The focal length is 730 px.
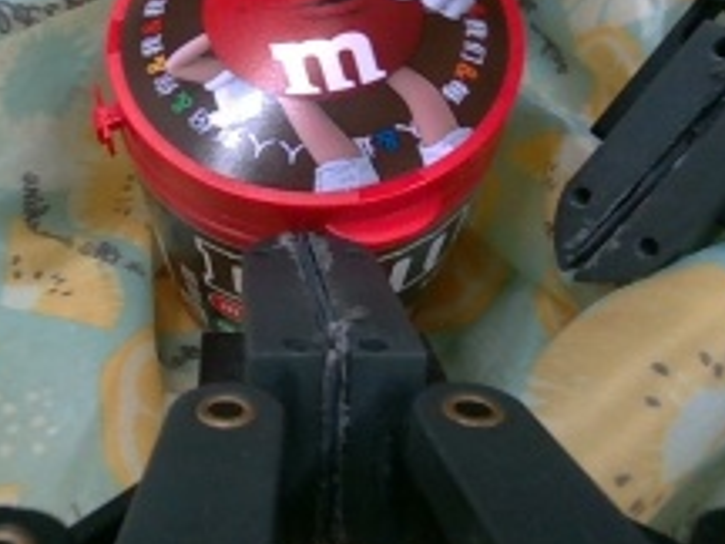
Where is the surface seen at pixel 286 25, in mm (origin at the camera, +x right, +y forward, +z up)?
(-11, 108, 37)

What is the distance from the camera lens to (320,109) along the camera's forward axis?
108 mm

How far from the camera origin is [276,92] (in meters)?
0.108

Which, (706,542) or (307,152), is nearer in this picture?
(706,542)

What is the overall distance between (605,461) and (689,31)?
0.073 metres

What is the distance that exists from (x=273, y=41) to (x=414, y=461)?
0.069 m

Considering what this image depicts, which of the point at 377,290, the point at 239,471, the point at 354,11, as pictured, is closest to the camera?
the point at 239,471

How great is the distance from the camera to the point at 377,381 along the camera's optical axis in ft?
0.233

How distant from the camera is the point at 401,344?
2.85 inches

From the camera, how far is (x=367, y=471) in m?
0.074

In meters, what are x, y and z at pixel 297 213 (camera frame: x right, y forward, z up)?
(-0.009, 0.094, 0.008)

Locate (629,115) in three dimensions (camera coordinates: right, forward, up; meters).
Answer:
(0.043, 0.126, 0.026)

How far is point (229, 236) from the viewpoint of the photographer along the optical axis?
0.318 feet

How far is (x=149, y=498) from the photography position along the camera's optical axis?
55 millimetres

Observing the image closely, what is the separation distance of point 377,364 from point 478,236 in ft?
0.367

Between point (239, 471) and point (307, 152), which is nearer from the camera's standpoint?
point (239, 471)

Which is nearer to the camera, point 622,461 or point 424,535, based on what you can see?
point 424,535

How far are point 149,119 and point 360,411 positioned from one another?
0.161 feet

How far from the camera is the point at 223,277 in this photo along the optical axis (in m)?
0.106

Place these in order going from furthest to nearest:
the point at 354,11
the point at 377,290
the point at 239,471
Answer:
the point at 354,11 > the point at 377,290 > the point at 239,471

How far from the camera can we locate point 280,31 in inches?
4.28
